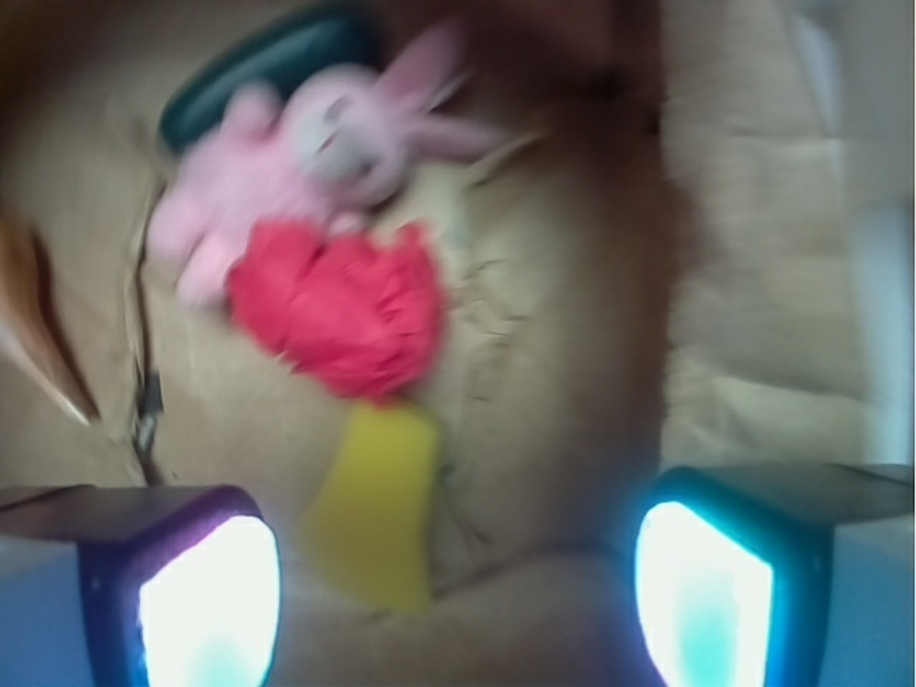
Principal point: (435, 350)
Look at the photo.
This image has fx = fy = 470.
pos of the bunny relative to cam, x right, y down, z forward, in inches (-1.1, -1.9, 4.6)
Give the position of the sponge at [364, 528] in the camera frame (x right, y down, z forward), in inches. (-0.8, 1.9, 5.1)
